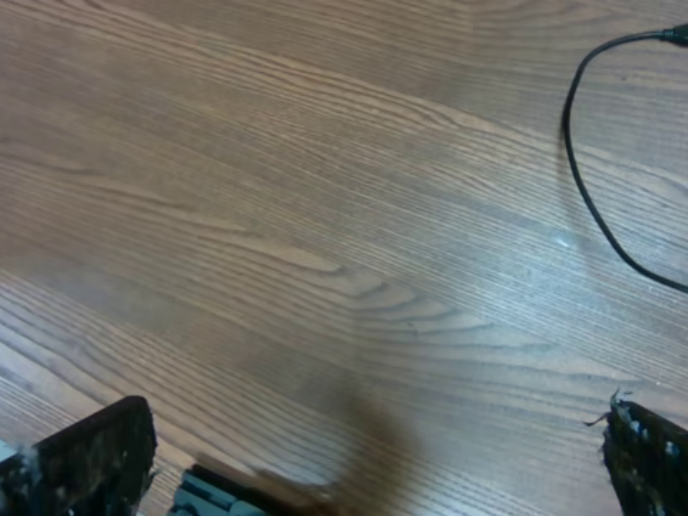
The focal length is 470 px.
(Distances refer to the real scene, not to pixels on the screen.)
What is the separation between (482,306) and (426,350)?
5.9cm

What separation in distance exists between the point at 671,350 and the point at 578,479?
12.3cm

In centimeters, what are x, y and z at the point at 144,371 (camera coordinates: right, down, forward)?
(-17.9, 10.2, 43.3)

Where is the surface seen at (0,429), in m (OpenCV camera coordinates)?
(-0.319, 0.160, 0.459)

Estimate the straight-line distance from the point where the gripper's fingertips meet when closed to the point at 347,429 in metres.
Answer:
0.310

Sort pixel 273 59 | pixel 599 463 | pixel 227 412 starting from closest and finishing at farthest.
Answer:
1. pixel 599 463
2. pixel 227 412
3. pixel 273 59

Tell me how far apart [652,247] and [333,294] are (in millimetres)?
262

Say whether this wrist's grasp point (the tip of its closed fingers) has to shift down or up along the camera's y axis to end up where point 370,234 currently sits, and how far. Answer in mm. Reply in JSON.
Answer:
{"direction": "up", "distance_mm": 54}

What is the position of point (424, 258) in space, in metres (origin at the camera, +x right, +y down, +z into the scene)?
(0.069, 0.001, 0.388)

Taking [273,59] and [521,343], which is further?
[273,59]

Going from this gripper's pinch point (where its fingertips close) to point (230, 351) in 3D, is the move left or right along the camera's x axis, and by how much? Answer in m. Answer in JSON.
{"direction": "left", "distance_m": 0.106}

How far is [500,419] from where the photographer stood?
1.179 feet

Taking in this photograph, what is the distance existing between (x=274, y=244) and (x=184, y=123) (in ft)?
0.494

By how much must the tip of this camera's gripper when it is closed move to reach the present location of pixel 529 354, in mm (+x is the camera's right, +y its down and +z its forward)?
(141, 43, 265)

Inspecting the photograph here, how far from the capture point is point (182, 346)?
1.403 feet

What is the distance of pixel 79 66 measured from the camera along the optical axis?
49.1 centimetres

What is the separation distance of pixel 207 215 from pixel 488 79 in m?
0.279

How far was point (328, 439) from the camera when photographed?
0.388 m

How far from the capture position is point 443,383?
373mm

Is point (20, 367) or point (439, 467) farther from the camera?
point (20, 367)

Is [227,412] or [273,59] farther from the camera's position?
[273,59]

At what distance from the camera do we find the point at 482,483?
1.172ft

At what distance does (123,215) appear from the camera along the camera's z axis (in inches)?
18.02

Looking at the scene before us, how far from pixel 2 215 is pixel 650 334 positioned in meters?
0.603

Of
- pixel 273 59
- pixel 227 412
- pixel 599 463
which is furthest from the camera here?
pixel 273 59

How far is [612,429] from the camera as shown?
3.50 inches

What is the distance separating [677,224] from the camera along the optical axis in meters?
0.346
